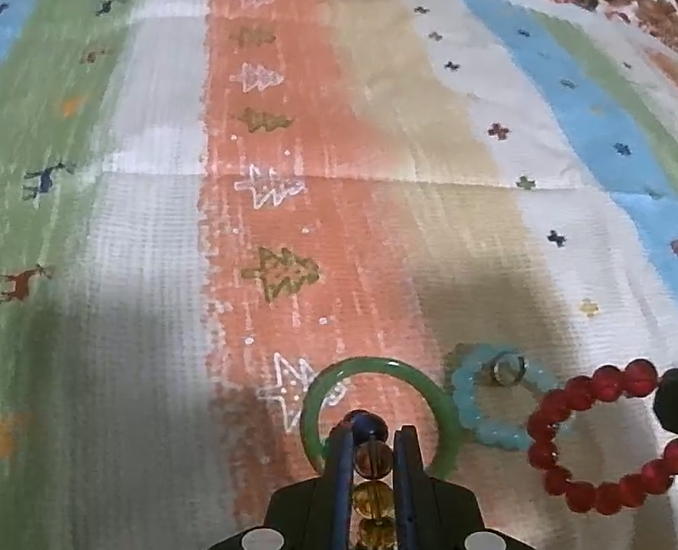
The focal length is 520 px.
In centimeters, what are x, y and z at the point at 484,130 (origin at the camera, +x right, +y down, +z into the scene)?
(11.8, -12.2, 40.9)

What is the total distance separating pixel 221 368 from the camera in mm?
237

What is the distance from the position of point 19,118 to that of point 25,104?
0.059 feet

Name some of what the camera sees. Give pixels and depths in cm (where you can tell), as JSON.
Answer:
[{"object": "striped blanket", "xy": [159, 286], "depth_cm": 25.8}, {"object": "red bead bracelet", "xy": [601, 438]}]

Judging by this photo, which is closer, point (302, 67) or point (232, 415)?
point (232, 415)

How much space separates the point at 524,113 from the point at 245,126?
256 millimetres

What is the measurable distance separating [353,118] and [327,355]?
8.10 inches

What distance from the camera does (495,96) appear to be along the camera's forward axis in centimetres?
45.2

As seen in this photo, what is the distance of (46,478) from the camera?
0.18m

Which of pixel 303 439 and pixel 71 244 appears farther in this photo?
pixel 71 244

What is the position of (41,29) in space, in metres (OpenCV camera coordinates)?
(-0.285, -0.240, 0.400)

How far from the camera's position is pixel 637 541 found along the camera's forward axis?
0.695 feet

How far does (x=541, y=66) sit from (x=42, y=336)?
54.5 cm

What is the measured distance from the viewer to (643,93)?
0.57 meters

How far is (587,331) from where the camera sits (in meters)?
0.30

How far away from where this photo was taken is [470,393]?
10.01 inches

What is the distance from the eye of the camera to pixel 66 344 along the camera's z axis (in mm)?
226

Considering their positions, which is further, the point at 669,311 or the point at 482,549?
the point at 669,311
